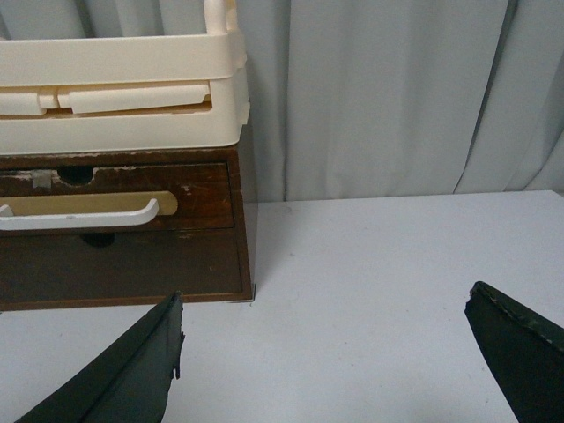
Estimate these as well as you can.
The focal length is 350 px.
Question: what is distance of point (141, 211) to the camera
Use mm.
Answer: It's about 348 mm away.

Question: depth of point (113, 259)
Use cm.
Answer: Close to 40 cm.

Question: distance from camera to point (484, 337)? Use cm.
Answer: Close to 9 cm.

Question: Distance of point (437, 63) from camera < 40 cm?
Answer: No

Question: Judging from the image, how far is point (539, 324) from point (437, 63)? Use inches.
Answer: I'd say 22 in.

